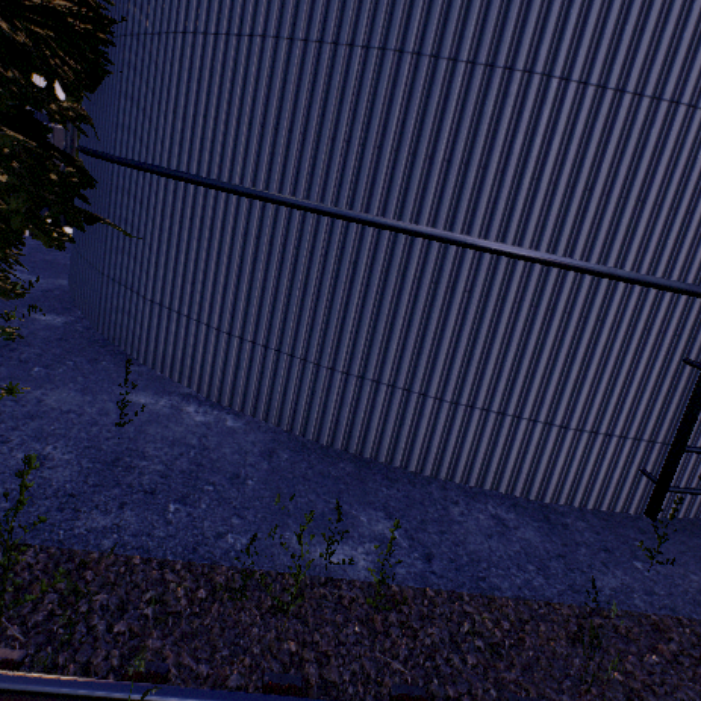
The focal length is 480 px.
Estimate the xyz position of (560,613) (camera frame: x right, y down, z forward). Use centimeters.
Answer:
(175, 216, 426)

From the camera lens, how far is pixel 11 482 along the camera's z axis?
437 cm

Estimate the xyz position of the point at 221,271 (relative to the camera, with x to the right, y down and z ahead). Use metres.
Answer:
(-1.65, -1.03, 6.12)

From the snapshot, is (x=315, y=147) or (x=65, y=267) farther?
(x=65, y=267)

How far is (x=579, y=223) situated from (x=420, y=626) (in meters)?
4.02

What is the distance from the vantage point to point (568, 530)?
18.2 feet

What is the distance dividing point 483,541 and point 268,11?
20.1 feet

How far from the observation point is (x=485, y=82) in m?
4.67

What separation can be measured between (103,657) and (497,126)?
5.31 m

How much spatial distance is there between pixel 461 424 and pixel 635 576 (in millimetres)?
2172

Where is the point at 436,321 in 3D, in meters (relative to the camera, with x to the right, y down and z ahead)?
(0.97, -0.35, 5.44)

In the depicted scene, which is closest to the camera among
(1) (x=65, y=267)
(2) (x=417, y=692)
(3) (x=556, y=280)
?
(2) (x=417, y=692)

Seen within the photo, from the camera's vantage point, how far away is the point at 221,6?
5.42 m

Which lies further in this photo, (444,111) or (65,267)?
(65,267)

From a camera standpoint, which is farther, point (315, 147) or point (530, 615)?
point (315, 147)

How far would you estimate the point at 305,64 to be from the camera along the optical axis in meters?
5.11

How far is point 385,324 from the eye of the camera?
5.57 metres

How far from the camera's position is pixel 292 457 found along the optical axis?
18.7 feet

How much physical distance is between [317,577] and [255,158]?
4456mm

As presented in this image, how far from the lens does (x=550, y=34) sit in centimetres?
445

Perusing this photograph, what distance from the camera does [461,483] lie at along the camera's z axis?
597cm

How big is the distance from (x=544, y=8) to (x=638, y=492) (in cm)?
551

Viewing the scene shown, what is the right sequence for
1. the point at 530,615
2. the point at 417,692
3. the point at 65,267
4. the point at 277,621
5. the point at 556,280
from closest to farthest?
the point at 417,692 → the point at 277,621 → the point at 530,615 → the point at 556,280 → the point at 65,267
